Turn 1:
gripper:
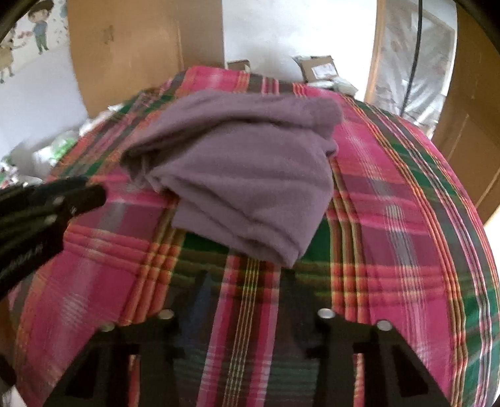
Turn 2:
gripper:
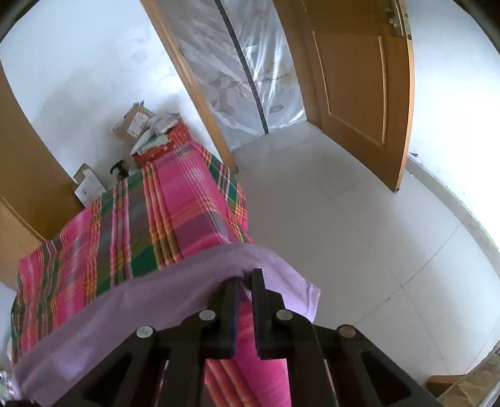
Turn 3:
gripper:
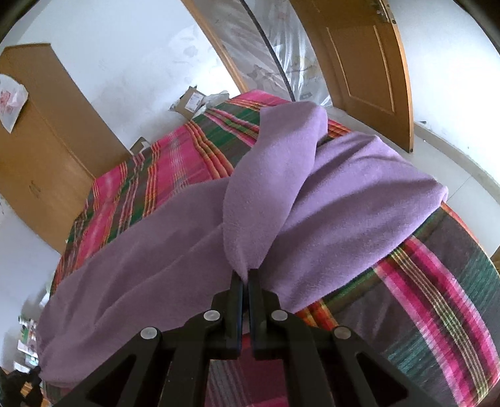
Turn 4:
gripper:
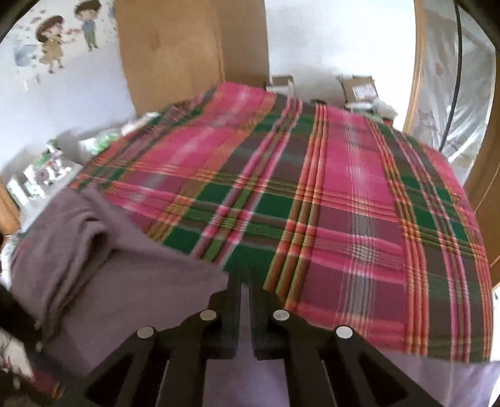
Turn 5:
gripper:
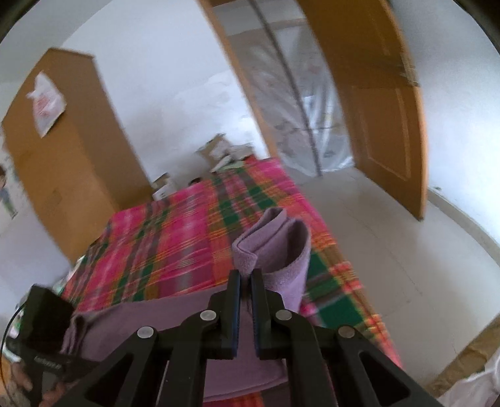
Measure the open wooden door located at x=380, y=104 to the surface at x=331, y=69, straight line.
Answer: 69.7 centimetres
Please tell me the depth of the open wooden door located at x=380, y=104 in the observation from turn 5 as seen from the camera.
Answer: 102.2 centimetres
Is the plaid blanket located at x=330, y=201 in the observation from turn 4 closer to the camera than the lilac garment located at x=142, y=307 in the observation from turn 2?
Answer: no
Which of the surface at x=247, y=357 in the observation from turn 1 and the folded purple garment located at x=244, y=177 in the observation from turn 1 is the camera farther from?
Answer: the folded purple garment located at x=244, y=177 in the observation from turn 1
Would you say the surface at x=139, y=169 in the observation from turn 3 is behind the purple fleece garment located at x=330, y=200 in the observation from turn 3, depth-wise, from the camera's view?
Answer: yes
